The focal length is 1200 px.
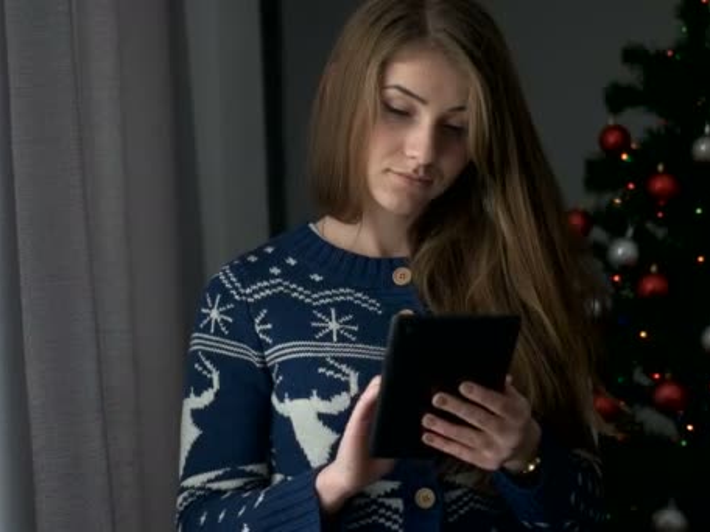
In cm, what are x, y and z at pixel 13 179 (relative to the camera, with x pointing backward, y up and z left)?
(-160, 12, 46)

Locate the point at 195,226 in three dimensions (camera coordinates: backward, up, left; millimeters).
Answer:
(-2363, 78, 314)

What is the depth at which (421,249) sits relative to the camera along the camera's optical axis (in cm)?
154

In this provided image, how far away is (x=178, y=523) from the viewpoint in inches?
58.0

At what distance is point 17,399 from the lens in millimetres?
1609

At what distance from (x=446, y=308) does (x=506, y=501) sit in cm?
25

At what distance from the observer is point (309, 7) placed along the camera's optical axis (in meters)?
3.35

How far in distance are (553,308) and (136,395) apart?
747mm

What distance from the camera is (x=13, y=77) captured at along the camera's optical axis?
63.4 inches

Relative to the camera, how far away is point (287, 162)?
9.99 feet

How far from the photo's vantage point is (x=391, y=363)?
1.23 m

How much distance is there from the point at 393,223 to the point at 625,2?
220 centimetres

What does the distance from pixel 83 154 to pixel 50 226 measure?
6.0 inches

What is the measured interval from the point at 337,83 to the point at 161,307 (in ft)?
2.55

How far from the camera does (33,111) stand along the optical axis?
1629mm

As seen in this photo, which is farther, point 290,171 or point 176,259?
point 290,171

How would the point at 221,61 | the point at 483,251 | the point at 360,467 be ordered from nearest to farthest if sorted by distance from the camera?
the point at 360,467 → the point at 483,251 → the point at 221,61

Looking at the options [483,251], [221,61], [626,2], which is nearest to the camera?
[483,251]

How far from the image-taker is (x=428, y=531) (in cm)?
138

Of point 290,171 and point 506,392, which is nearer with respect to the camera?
point 506,392

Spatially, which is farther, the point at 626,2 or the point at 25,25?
the point at 626,2

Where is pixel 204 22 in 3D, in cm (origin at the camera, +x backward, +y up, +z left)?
(-254, 52, 32)

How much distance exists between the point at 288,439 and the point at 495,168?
0.42 metres
